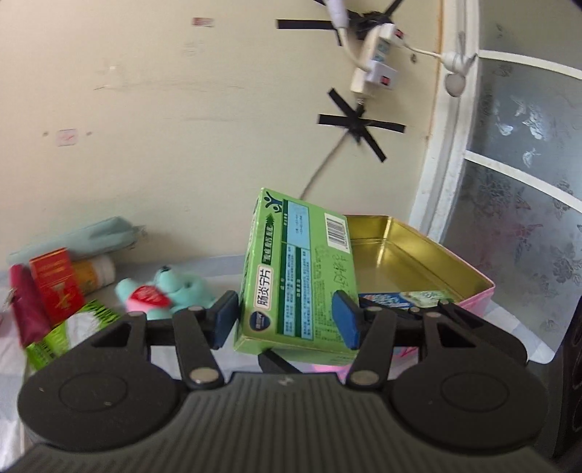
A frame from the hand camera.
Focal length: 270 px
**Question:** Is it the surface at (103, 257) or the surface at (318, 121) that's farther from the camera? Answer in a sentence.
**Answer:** Between the surface at (103, 257) and the surface at (318, 121), the greater distance from the camera belongs to the surface at (318, 121).

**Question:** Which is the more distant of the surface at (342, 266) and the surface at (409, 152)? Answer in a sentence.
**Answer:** Of the surface at (342, 266) and the surface at (409, 152), the one with the larger depth is the surface at (409, 152).

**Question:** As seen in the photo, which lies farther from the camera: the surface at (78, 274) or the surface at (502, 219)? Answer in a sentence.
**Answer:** Of the surface at (78, 274) and the surface at (502, 219), the one with the larger depth is the surface at (502, 219).

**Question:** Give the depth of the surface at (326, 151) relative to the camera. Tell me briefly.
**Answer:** The surface at (326, 151) is at a depth of 48.7 cm.

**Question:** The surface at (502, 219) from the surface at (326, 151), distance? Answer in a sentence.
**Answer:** In the real scene, the surface at (502, 219) and the surface at (326, 151) are separated by 44.1 cm, point to point.

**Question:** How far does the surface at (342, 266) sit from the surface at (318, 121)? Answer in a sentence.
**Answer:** A string stretched from the surface at (318, 121) to the surface at (342, 266) would measure 35.4 cm.

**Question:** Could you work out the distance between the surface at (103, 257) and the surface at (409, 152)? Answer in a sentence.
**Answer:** The distance separating the surface at (103, 257) and the surface at (409, 152) is roughly 65.3 cm.

